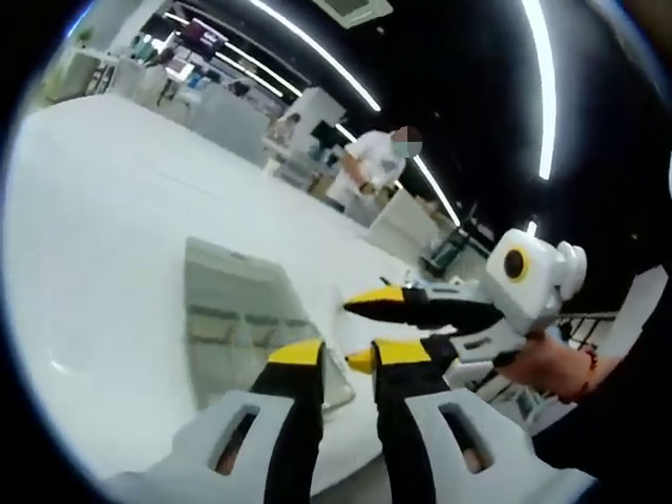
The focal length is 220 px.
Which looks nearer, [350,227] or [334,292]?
[334,292]

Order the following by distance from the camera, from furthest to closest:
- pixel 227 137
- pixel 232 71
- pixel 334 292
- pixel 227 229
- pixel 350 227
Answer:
pixel 232 71
pixel 350 227
pixel 227 137
pixel 334 292
pixel 227 229

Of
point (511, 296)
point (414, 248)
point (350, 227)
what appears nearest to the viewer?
point (511, 296)

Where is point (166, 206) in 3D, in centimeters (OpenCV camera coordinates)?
(-32.3, -7.0, 30.3)

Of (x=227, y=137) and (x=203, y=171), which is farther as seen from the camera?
(x=227, y=137)

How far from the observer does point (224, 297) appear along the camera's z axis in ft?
0.726

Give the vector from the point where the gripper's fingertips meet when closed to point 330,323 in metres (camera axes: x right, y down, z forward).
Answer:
(-0.025, 0.091, 0.261)

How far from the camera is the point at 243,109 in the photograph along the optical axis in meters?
0.927

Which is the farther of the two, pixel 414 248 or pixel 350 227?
pixel 414 248

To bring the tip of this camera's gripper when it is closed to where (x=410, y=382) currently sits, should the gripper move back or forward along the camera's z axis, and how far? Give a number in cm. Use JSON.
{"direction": "back", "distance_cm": 5.7}

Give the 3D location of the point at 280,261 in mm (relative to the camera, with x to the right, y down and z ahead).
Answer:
(-134, 35, 451)

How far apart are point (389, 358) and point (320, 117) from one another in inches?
199.25

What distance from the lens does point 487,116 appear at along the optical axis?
7.447 feet

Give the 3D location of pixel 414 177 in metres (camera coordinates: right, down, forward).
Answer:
(1.546, -1.509, 4.692)

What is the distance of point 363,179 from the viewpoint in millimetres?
1532

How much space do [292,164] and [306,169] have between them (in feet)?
0.734

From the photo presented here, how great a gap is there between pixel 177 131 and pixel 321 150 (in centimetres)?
334.8

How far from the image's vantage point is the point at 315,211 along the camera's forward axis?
107.3 centimetres

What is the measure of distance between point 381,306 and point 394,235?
1.246 m

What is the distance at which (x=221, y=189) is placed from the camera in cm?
52.6

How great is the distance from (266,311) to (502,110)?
330.9cm

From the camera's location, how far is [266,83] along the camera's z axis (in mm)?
3801

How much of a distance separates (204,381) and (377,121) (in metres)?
5.154

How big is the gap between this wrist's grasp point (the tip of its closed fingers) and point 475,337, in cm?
9.7

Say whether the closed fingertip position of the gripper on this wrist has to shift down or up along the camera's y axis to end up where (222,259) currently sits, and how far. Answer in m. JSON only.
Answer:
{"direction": "up", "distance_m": 0.030}

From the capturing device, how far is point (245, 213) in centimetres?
51.4

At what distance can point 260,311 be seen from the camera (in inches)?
9.59
